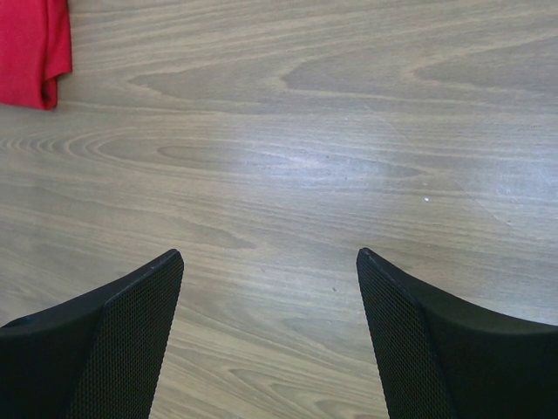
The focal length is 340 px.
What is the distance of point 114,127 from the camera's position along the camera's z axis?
0.391 metres

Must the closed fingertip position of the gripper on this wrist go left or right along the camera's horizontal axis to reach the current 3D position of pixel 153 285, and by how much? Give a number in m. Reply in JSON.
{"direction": "left", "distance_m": 0.037}

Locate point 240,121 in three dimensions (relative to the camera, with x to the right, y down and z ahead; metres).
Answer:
(-0.038, -0.083, 0.317)

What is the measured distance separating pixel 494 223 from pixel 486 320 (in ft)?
0.634

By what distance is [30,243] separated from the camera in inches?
18.84

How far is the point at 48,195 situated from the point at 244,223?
309 mm

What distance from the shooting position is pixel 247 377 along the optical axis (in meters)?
0.331

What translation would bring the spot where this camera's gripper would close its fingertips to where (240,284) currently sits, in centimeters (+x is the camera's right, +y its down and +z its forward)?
(-3.3, 5.0, 17.9)

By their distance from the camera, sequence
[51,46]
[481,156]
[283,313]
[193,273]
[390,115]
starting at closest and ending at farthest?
[481,156]
[390,115]
[283,313]
[193,273]
[51,46]

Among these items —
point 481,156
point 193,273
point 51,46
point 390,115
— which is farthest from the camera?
point 51,46

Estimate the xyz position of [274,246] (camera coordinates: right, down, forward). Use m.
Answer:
(-0.007, 0.032, 0.309)

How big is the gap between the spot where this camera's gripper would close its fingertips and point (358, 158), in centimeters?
15.3

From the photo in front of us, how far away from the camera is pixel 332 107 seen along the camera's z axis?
0.278 m

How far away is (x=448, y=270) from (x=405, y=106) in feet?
0.407

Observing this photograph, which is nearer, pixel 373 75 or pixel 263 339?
pixel 373 75

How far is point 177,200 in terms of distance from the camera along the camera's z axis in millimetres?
356

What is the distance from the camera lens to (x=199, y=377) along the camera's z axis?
0.358 m

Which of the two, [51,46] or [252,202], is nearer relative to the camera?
[252,202]

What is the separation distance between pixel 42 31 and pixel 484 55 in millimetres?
471

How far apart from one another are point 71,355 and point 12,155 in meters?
0.548

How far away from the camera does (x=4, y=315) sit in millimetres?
521

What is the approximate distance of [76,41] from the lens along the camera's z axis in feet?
1.348

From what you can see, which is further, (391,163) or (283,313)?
(283,313)

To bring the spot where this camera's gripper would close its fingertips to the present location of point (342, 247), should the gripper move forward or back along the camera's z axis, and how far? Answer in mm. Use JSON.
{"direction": "forward", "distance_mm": 133}

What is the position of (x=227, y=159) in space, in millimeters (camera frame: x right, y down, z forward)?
(-51, -49, 325)

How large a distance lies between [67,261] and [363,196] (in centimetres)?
39.3

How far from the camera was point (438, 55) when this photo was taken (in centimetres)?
24.2
